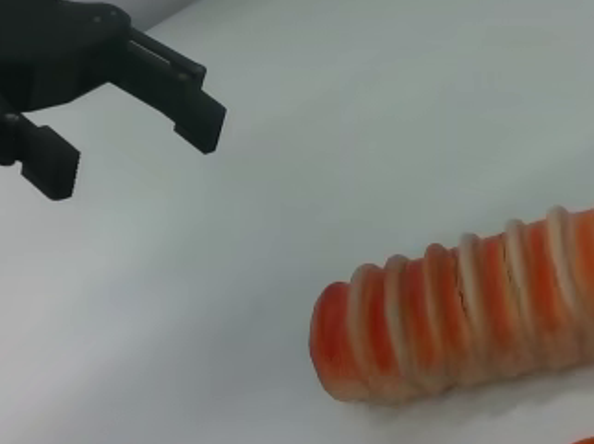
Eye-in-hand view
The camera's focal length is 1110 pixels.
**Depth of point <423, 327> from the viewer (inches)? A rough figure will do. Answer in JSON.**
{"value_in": 16}

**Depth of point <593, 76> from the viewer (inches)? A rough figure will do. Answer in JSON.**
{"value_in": 22}

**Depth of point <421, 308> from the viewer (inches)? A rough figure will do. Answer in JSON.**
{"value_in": 16}

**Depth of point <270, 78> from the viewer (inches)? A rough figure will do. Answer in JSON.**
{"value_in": 28}

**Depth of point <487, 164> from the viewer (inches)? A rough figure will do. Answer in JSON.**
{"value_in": 21}

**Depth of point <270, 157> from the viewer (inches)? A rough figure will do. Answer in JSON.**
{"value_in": 25}

